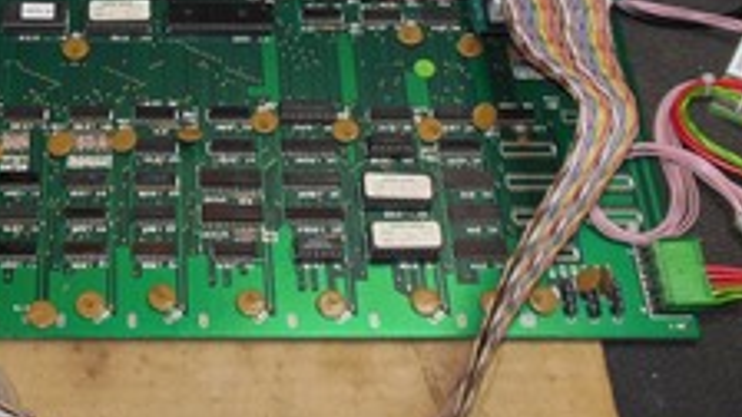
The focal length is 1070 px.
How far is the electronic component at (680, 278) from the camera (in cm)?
46.6
